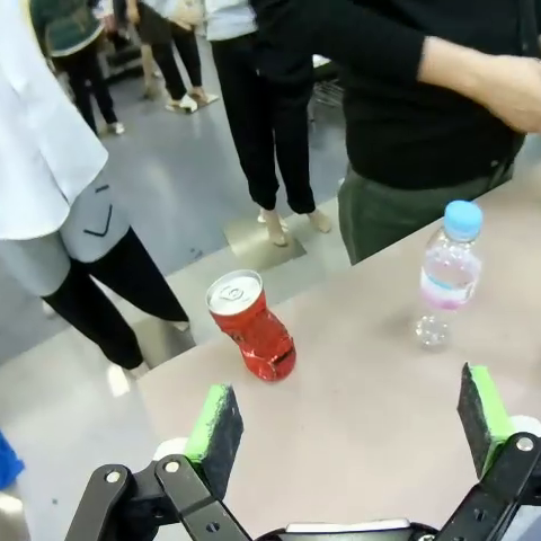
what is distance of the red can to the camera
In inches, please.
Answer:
13.2 inches
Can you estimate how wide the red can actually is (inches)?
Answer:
1.6 inches
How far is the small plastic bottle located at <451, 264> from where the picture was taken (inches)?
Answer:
12.9 inches
